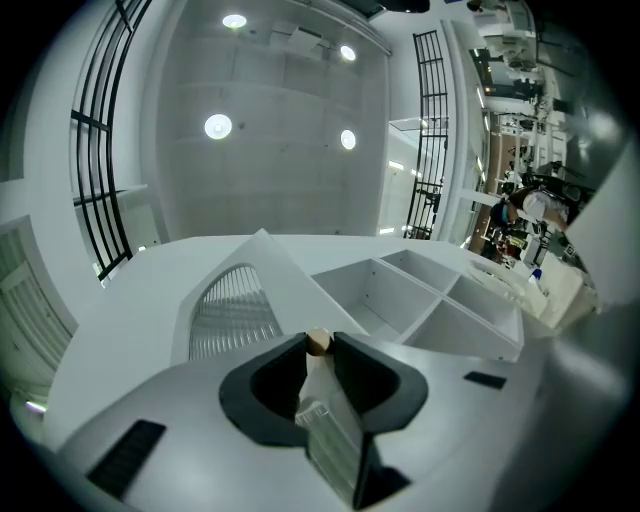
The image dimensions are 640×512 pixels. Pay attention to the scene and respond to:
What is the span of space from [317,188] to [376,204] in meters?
2.423

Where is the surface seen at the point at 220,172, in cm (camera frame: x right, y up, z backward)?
(-246.6, 211.6, -309.1)

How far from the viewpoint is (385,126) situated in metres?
4.091

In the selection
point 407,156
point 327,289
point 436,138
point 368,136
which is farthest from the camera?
point 407,156

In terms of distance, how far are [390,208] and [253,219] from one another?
195.41 inches

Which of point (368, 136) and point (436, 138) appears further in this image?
point (368, 136)

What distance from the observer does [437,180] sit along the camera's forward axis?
12.529 ft

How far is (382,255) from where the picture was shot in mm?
668

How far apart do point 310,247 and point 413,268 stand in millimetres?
942

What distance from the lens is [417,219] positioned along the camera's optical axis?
15.281ft

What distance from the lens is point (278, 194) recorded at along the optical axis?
4.093 meters

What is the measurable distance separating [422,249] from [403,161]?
5204mm

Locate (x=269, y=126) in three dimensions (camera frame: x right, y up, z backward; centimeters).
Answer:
(-129.7, 340.7, -310.5)

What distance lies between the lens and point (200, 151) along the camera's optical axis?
2604 mm

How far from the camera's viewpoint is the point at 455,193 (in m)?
3.072

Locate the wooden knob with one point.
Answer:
(317,343)

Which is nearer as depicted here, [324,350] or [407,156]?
[324,350]

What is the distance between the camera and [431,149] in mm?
3501
